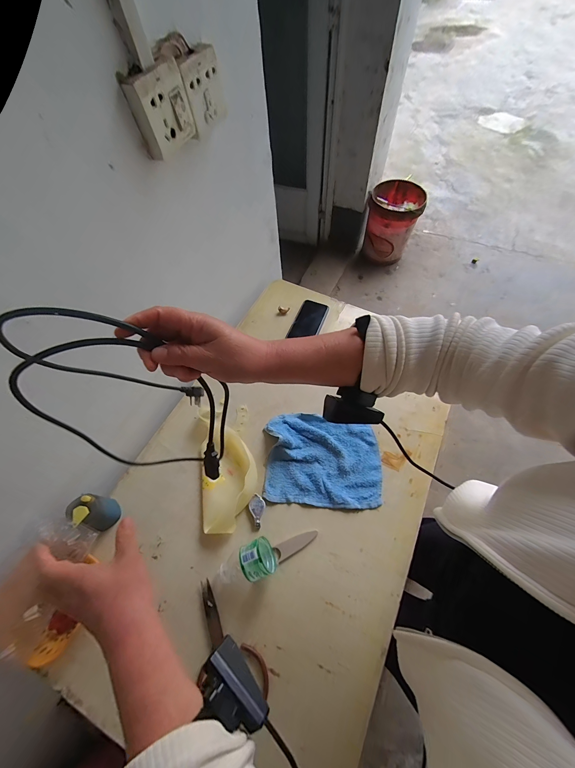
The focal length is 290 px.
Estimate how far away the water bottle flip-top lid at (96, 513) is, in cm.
56.0
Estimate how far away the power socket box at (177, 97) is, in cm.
43.5
